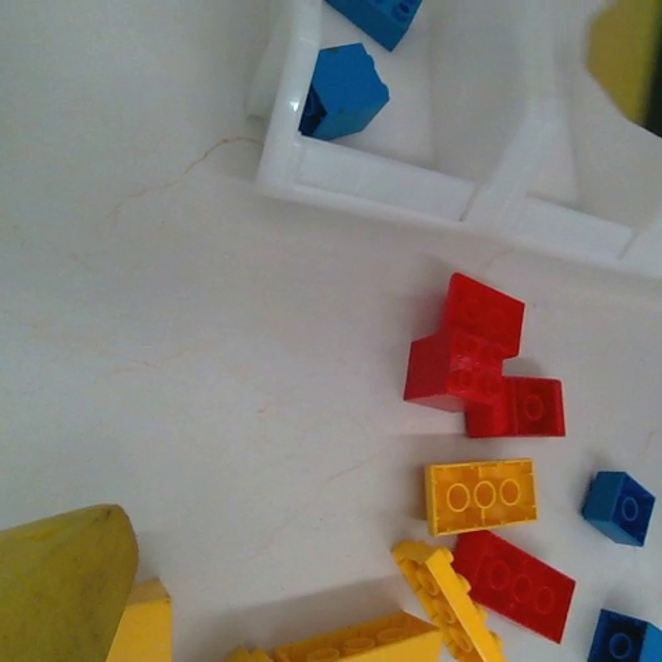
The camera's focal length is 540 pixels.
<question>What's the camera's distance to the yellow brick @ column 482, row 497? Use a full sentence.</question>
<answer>The depth of the yellow brick @ column 482, row 497 is 26.4 cm.</answer>
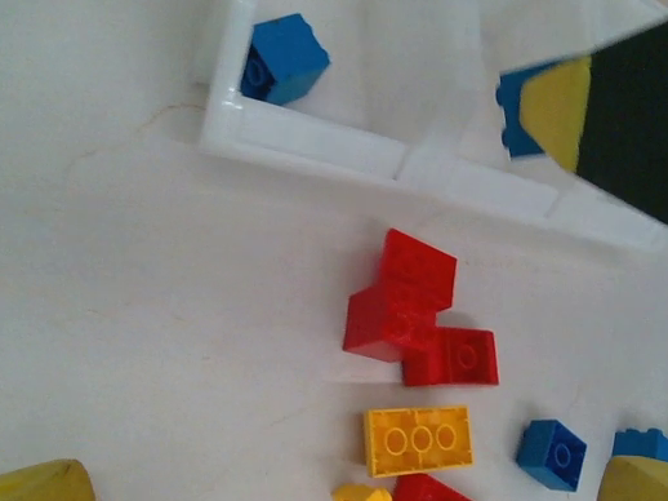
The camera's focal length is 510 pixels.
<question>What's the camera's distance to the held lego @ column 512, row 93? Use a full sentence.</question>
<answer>The depth of the held lego @ column 512, row 93 is 18.6 cm.</answer>
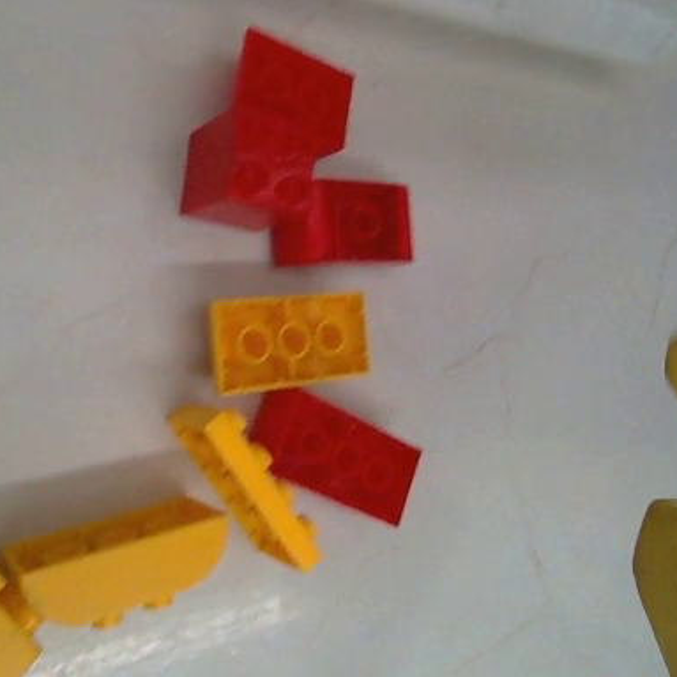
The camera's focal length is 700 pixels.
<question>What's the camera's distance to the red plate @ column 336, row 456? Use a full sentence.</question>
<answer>The depth of the red plate @ column 336, row 456 is 25.3 cm.</answer>
